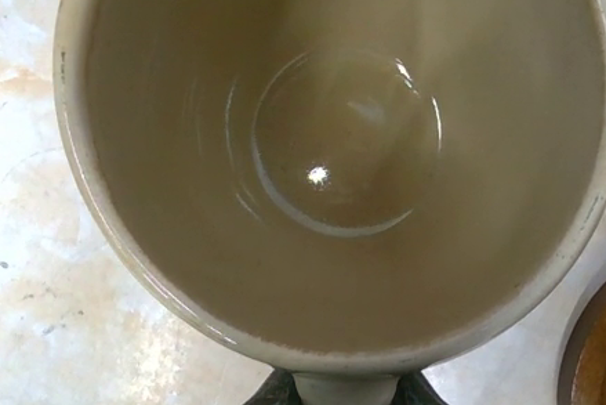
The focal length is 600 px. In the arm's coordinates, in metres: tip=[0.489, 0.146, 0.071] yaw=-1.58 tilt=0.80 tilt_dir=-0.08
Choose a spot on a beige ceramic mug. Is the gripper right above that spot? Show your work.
Beige ceramic mug: at (344, 105)
Spot straight below the gripper: (351, 358)
Gap right in the picture ≈ -0.002 m
Gap up in the picture ≈ 0.062 m
Picture right, in the arm's axes = (cos(yaw), sin(yaw)) = (cos(-1.58), sin(-1.58)) = (-0.009, -1.000)
Picture up, in the arm's axes = (-sin(yaw), cos(yaw)) = (1.000, -0.009)
Move = gap right × picture right + gap up × picture up = -0.002 × (-0.009, -1.000) + 0.062 × (1.000, -0.009) = (0.062, 0.001) m
New position = tip + move = (0.489, 0.146) + (0.062, 0.001) = (0.551, 0.147) m
Length of the move = √(0.062² + 0.001²) = 0.062 m
Lined up (within 0.02 m)? 0.062 ≥ 0.02, so no
